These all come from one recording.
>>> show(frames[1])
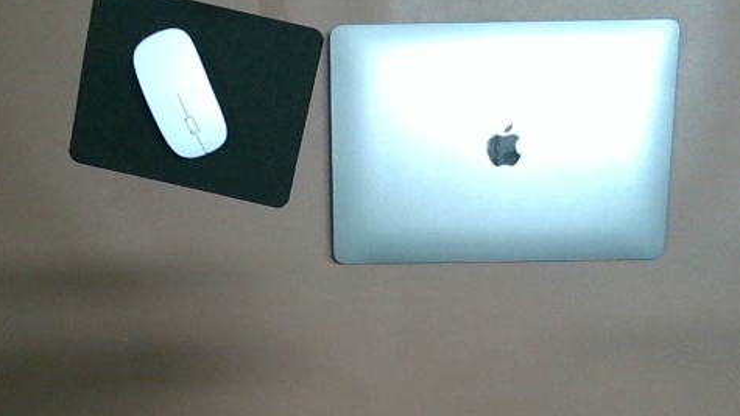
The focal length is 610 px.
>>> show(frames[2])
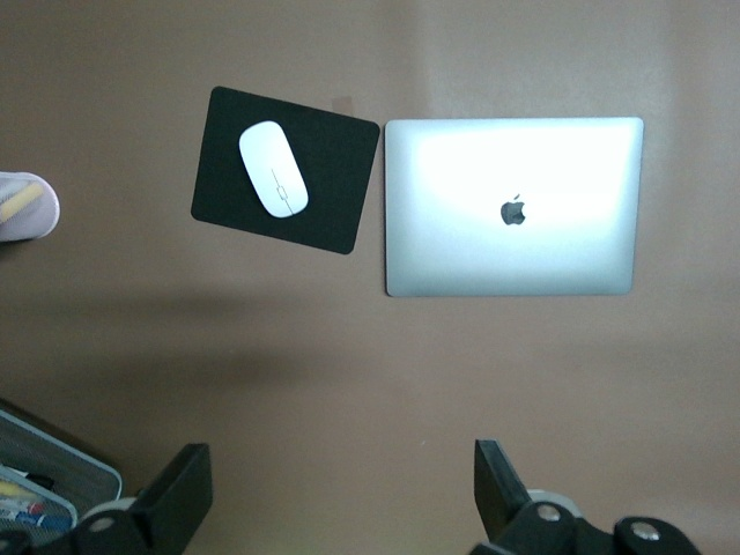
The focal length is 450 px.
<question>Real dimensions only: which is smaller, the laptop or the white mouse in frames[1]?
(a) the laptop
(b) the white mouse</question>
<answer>b</answer>
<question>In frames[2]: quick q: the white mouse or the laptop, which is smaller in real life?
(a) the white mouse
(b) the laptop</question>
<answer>a</answer>
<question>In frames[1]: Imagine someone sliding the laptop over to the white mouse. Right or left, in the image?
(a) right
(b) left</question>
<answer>b</answer>
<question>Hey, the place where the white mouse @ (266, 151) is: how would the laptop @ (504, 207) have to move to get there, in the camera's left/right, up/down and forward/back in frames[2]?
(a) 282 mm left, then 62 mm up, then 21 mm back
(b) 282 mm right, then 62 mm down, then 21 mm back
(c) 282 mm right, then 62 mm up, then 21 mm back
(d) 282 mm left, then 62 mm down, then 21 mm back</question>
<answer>a</answer>
